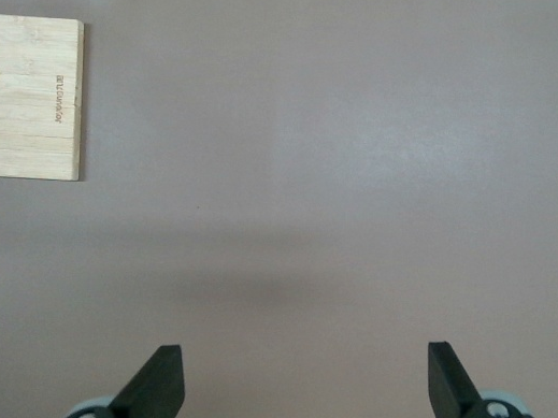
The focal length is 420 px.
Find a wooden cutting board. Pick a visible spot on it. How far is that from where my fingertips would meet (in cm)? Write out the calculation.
Where the fingertips would meet: pixel (307, 347), depth ≈ 16.4 cm
Wooden cutting board: pixel (34, 52), depth ≈ 60.8 cm
Forward = object depth - fingertip depth = 60.8 - 16.4 = 44.4 cm
Right of the fingertips ≈ -43.2 cm
Down from the fingertips ≈ -27.3 cm
Straight-line distance = √(forward² + right² + down²) = √(44.4² + (-43.2)² + (-27.3)²) = 67.7 cm
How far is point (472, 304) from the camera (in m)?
0.639
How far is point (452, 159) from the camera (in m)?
0.628
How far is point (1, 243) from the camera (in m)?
0.640
